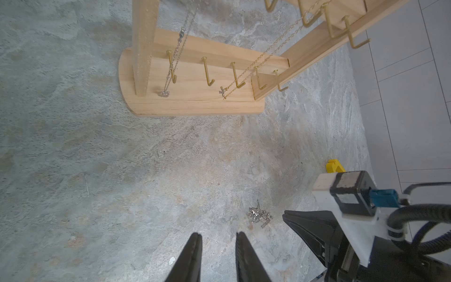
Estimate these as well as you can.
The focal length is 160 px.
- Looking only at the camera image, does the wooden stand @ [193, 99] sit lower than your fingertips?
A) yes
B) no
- B
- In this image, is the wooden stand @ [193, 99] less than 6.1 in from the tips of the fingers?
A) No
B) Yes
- A
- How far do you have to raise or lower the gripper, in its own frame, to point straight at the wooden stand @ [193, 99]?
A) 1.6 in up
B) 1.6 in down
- A
